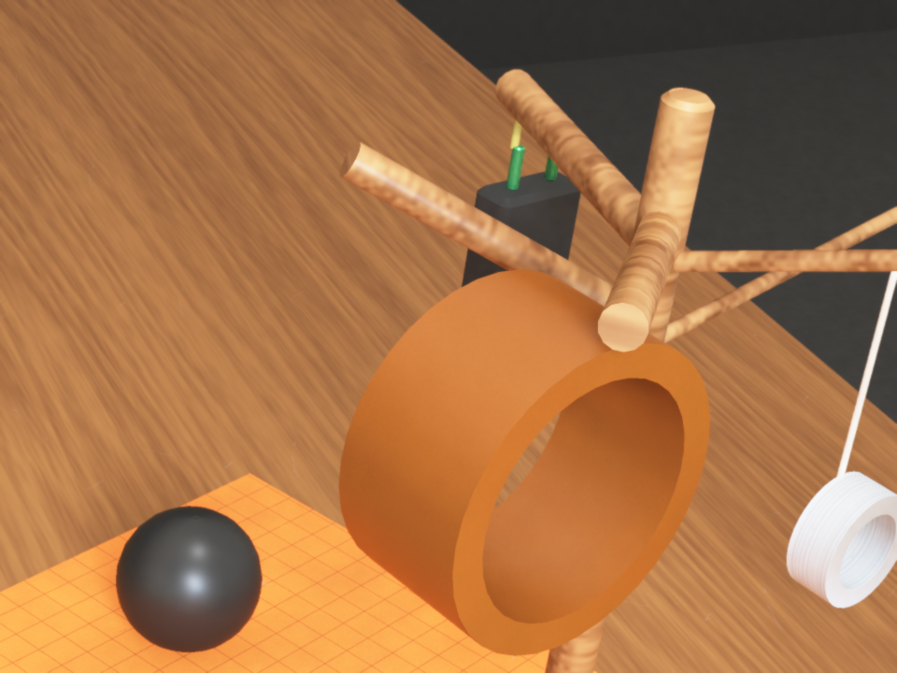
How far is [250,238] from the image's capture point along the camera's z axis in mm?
1169

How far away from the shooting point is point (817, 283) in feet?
9.700

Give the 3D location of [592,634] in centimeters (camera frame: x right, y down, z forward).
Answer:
(4.8, 9.9, 69.8)

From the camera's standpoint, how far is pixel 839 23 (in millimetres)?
3991

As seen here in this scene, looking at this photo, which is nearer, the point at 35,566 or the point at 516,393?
the point at 516,393

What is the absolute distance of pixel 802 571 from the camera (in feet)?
2.555

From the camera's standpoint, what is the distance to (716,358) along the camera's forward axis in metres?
1.120

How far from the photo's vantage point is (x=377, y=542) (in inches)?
22.55

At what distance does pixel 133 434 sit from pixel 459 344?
436mm

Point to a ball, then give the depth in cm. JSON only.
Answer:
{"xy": [189, 579], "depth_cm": 78.9}

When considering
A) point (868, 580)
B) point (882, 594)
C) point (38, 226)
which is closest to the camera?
point (868, 580)

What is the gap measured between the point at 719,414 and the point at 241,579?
346mm

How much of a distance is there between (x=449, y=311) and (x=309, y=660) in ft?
0.988

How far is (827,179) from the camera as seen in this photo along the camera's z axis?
3320mm

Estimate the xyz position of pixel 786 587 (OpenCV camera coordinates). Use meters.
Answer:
(0.150, 0.111, 0.928)

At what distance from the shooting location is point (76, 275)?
3.606 feet

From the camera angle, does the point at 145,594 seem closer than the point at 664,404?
No

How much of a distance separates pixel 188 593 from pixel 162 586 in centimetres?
1.0
